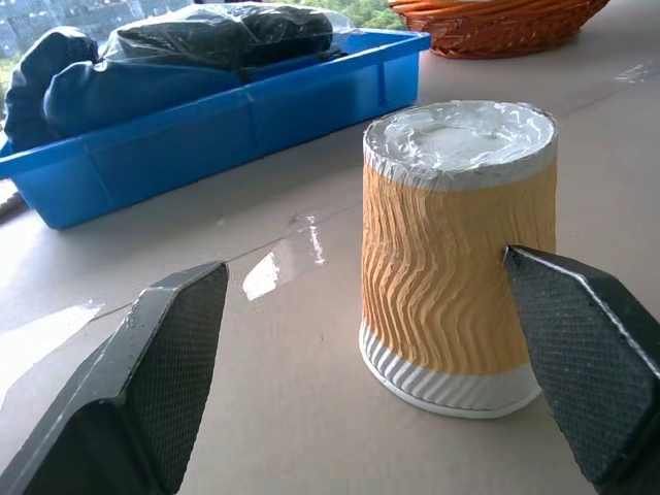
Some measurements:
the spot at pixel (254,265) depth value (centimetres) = 22.9
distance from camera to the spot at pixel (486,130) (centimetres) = 12.4
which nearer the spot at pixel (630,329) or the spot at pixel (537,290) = spot at pixel (630,329)
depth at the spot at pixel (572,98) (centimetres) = 33.7
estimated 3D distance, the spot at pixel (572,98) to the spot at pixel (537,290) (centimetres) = 32.7
